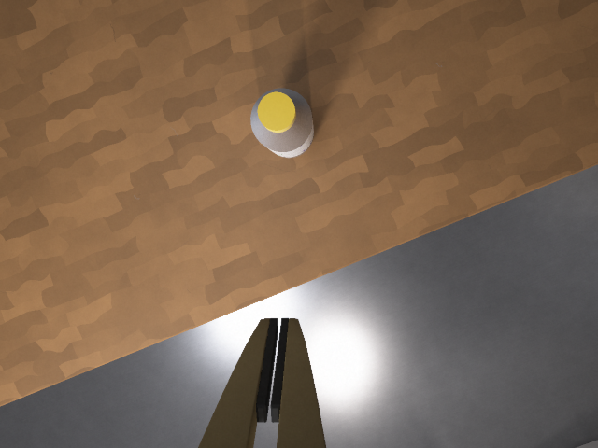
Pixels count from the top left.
The approach-axis offset between the TCP and the bottle is 24.2 cm.
To point right at the bottle, the image-frame shift for the gripper is up.
The approach-axis offset between the TCP and pixel [177, 316] is 32.9 cm.
In the pointing direction, the distance still to close between the jaws and pixel [306, 228] is 35.4 cm.
The gap from the gripper tips to pixel [343, 83] is around 40.1 cm.
To grasp pixel [177, 316], the jaws have to slide left.
Relative to the jaws, the side-to-side position of pixel [306, 228] is 0.3 cm to the right.
